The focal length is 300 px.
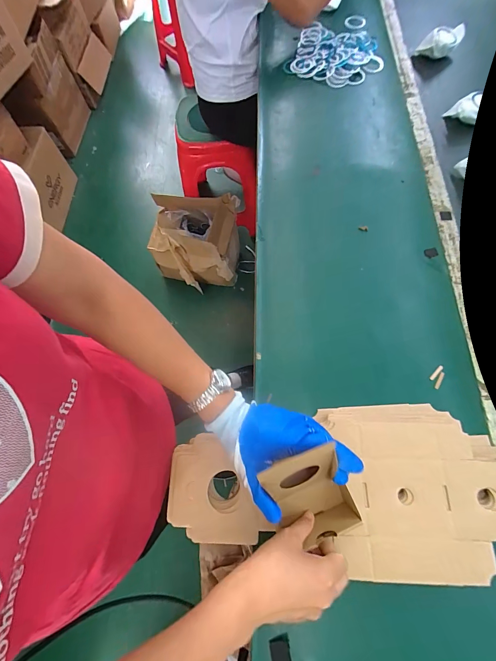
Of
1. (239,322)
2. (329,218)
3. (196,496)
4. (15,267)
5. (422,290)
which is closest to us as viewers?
(15,267)

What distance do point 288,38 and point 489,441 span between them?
1.10 metres

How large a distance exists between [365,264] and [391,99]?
491mm

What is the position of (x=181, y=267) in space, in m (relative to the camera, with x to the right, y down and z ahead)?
(-0.274, -0.263, 1.249)

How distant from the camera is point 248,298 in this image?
1.40 m

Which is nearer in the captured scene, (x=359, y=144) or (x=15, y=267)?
(x=15, y=267)

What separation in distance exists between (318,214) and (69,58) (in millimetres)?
2138

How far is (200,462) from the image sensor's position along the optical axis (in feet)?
1.42

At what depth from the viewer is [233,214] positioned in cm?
122.1

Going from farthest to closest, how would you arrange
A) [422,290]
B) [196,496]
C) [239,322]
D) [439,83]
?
1. [239,322]
2. [439,83]
3. [422,290]
4. [196,496]

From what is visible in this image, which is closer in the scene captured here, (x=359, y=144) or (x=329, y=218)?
(x=329, y=218)

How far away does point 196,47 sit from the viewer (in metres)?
0.91

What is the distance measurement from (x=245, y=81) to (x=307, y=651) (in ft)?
4.25

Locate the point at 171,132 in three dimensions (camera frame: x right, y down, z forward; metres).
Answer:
(-0.439, -1.139, 1.737)

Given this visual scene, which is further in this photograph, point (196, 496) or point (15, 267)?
point (196, 496)

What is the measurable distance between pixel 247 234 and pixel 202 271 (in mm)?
324

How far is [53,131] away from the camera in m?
1.64

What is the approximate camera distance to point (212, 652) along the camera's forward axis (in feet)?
0.83

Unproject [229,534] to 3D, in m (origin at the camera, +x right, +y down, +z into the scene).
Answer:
(-0.025, 0.271, 0.400)

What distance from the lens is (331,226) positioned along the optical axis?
0.60 m

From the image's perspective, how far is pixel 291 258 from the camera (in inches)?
22.81

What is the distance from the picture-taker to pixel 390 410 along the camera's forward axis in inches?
18.28

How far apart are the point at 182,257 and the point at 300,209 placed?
0.73 metres
